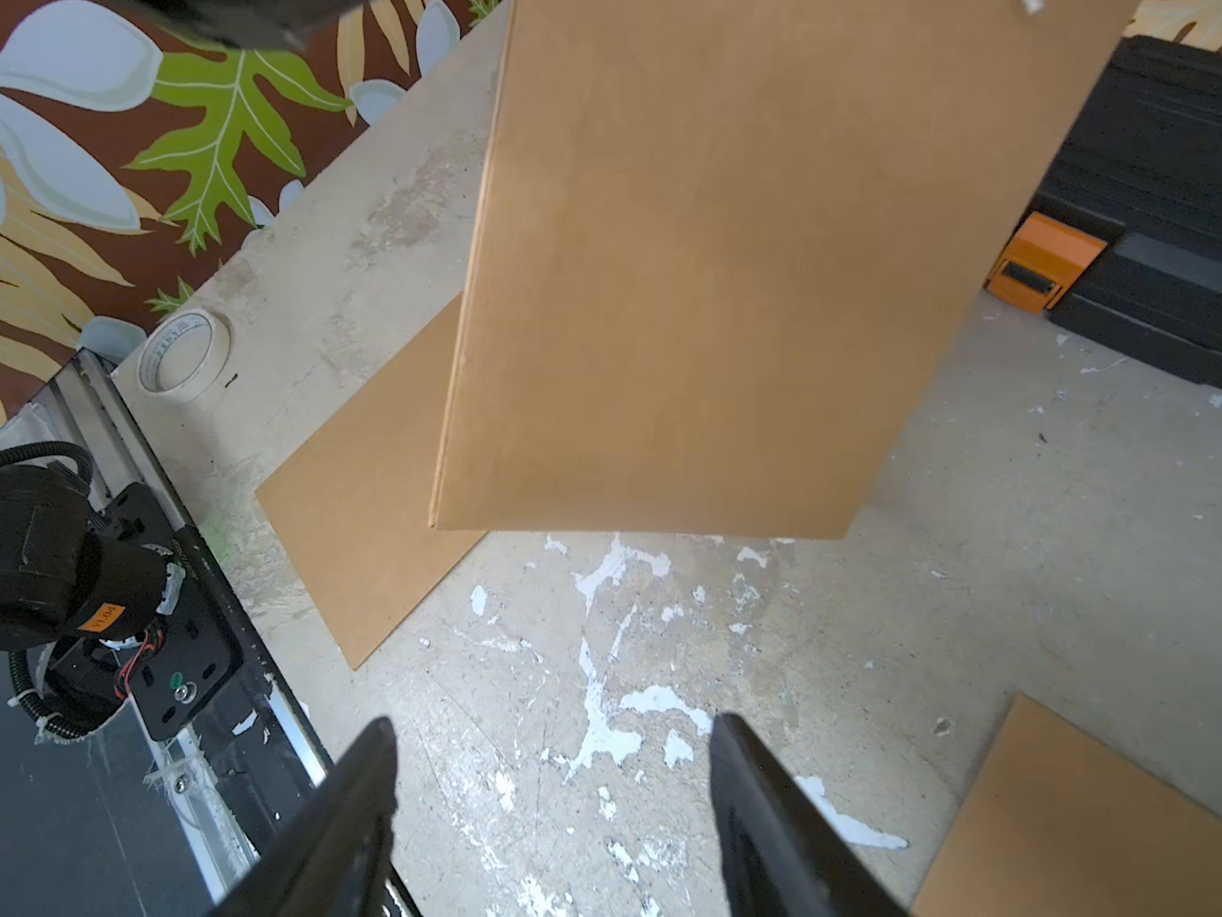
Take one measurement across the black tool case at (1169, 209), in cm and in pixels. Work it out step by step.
Actual size ≈ 17.7 cm
Endpoints: (1169, 42), (1169, 371)
Apparent size = 371 − 42 = 329 px
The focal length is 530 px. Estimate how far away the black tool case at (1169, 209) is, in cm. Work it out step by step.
Depth = focal length × actual size / apparent size = 530 × 17.7 / 329 = 28.5 cm
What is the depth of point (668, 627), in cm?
31.1
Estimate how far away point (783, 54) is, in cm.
13.2
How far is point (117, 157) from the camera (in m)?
0.499
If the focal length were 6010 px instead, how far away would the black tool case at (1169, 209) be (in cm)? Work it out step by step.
Depth = focal length × actual size / apparent size = 6010 × 17.7 / 329 = 323.3 cm
